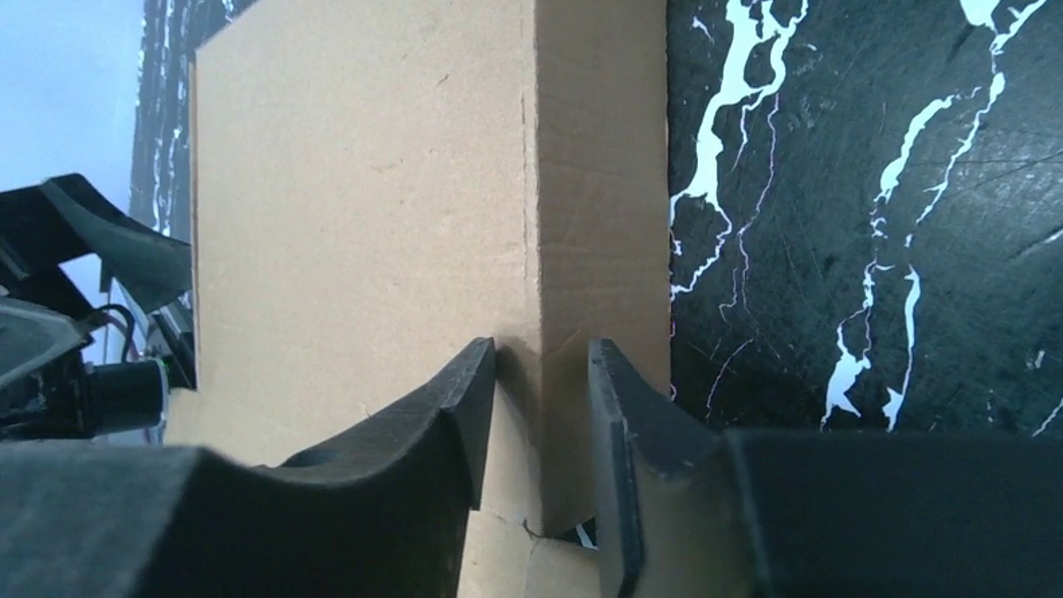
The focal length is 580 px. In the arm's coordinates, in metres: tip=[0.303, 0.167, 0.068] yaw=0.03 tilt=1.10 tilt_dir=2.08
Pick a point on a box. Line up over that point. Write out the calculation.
Box: pixel (428, 97)
Spot straight below the gripper: (539, 350)
Offset right in the image ≈ -0.037 m
Offset up in the image ≈ 0.073 m
Image right, in the arm's axes = (cos(yaw), sin(yaw)) = (cos(0.03), sin(0.03)) = (1.000, 0.030)
Image up, in the arm's axes = (-sin(yaw), cos(yaw)) = (-0.030, 1.000)
Move = offset right · image right + offset up · image up = -0.037 · (1.000, 0.030) + 0.073 · (-0.030, 1.000) = (-0.039, 0.072) m
Target = tip + move = (0.303, 0.167) + (-0.039, 0.072) = (0.264, 0.239) m
Length of the move = √((-0.039)² + 0.072²) = 0.082 m
Lined up to begin with (within 0.02 m)? 0.082 ≥ 0.02, so no
